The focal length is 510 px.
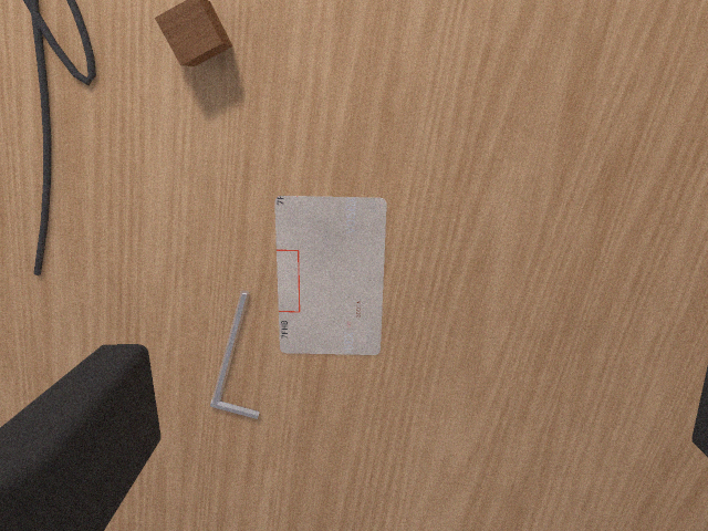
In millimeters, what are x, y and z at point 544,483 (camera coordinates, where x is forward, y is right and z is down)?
(305, 114, 131)

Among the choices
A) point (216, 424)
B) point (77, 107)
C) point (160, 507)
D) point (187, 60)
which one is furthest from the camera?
point (160, 507)

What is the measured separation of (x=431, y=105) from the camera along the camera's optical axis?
0.756 feet

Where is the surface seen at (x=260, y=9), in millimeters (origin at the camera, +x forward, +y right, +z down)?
(218, -40, -109)

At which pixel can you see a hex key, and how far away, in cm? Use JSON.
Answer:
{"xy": [227, 363], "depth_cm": 27.3}

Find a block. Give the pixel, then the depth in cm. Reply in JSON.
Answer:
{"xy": [194, 32], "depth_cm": 20.3}

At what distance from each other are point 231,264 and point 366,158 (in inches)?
3.40

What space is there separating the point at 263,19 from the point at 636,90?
0.550 ft

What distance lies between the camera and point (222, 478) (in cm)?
30.5

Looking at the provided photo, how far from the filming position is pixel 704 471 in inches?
11.83

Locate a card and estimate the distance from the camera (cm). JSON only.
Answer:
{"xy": [330, 273], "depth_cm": 25.8}

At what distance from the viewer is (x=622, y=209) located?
9.70 inches

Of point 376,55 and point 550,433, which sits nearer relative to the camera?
point 376,55

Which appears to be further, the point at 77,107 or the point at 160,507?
the point at 160,507

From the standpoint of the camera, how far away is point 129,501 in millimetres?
312

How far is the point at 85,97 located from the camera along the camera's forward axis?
0.757ft

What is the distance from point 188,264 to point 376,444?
0.482 ft

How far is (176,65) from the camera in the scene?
0.226m

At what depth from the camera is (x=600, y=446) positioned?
0.967 ft

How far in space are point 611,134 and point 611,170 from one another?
1.7 centimetres
